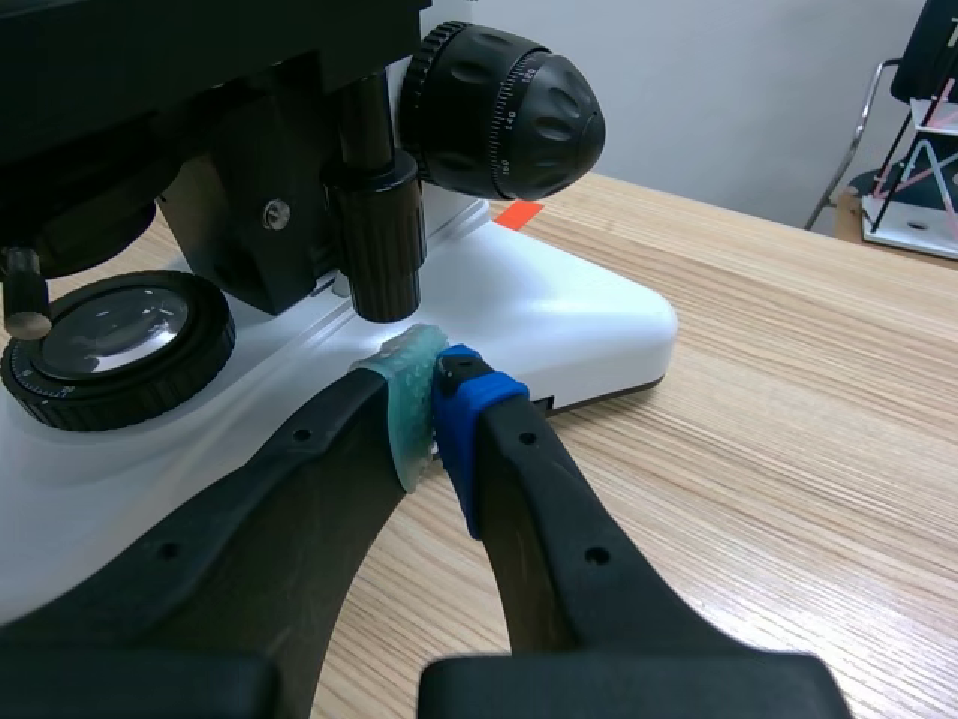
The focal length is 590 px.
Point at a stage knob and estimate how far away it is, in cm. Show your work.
Position in the image: (500, 116)
Edges: (403, 92), (603, 142)
Span in the image = √((603 − 403)² + (142 − 92)²) = 206 px
Physical span ≈ 6.7 cm
Distance from the camera = focal length × physical span / span in the image = 590 × 6.7 / 206 = 19.2 cm
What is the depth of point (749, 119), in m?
1.128
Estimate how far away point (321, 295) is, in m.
0.212
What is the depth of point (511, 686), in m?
0.043
